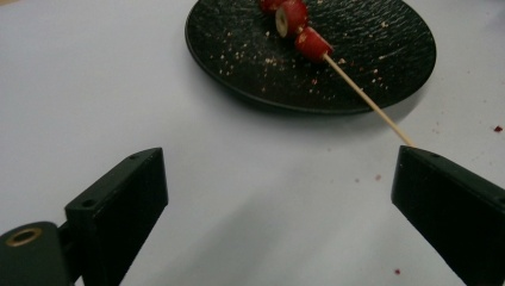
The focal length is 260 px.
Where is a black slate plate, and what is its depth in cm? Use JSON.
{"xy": [375, 31], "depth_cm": 23.6}
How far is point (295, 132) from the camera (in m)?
0.18
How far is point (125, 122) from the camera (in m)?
0.19
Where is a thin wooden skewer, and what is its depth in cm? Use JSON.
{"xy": [329, 60], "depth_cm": 19.7}
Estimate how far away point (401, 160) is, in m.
0.09
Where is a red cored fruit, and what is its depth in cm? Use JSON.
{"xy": [312, 45], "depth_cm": 19.8}
